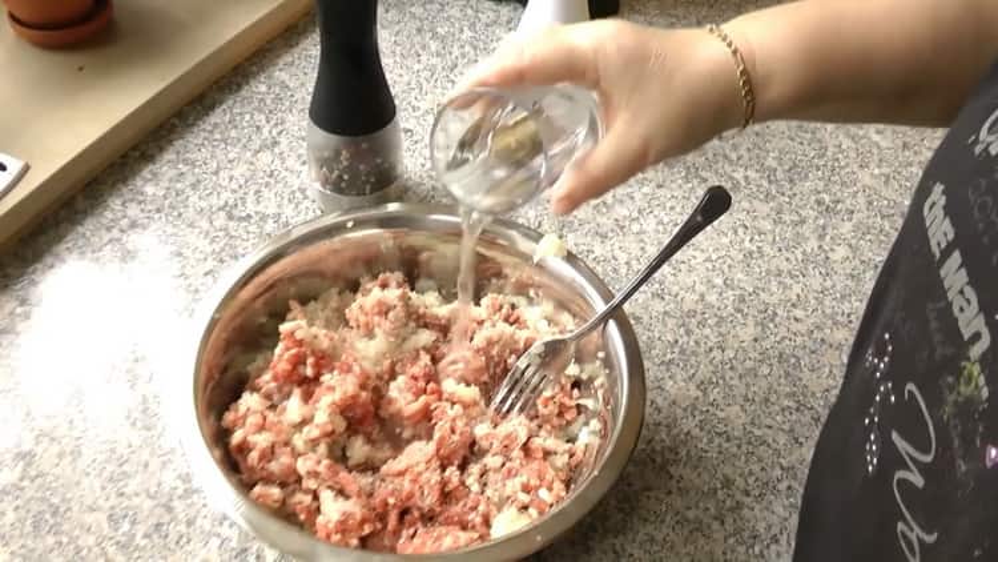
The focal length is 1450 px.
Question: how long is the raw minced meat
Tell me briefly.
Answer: Best guess, 20.4 cm.

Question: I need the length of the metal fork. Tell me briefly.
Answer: About 17.6 cm.

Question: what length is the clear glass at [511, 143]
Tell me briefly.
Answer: I'd put the clear glass at [511, 143] at 8.7 cm.

